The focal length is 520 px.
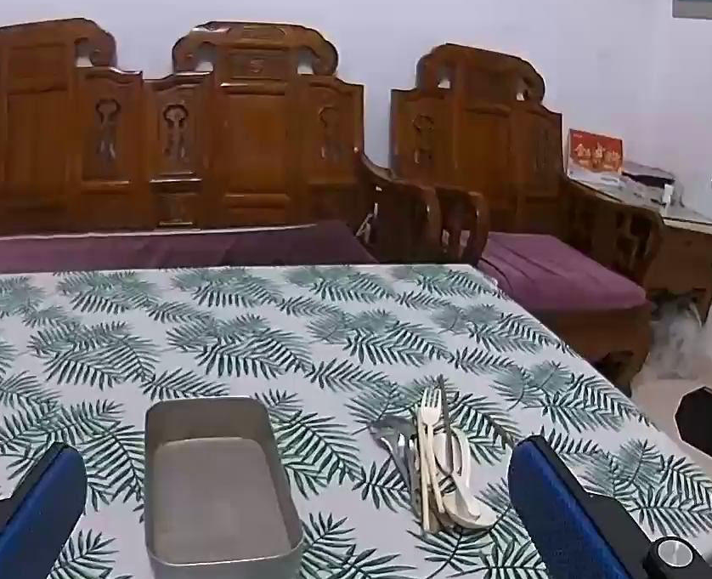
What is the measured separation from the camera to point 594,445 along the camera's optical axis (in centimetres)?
59.2

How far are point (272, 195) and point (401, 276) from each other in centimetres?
72.4

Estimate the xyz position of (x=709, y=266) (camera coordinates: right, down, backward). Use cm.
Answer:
(139.6, -9.3, -171.0)

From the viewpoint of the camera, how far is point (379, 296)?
0.94m

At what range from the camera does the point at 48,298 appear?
2.563 ft

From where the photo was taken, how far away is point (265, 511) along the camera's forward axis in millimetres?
448

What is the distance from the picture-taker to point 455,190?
1.29 meters

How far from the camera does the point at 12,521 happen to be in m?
0.08

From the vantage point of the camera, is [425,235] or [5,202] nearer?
[425,235]

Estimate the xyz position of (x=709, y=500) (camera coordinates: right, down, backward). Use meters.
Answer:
(0.439, 0.249, -0.493)

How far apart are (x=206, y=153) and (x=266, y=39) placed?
1.377 ft

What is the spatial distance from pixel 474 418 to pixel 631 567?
0.57m

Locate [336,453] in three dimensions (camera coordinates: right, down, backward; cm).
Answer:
(-1.9, 17.6, -54.2)

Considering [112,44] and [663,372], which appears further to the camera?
[663,372]

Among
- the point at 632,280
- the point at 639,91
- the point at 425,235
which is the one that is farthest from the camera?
the point at 639,91

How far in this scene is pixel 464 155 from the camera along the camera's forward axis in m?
1.78

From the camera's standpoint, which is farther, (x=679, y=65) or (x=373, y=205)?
(x=679, y=65)

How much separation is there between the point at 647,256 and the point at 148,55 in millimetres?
1698

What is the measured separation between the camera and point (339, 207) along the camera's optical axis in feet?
5.52

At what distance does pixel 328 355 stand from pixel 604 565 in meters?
0.66

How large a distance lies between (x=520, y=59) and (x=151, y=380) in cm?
175.1

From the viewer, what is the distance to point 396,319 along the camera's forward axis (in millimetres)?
857

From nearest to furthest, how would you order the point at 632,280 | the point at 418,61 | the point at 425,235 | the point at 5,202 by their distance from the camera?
the point at 425,235, the point at 5,202, the point at 632,280, the point at 418,61
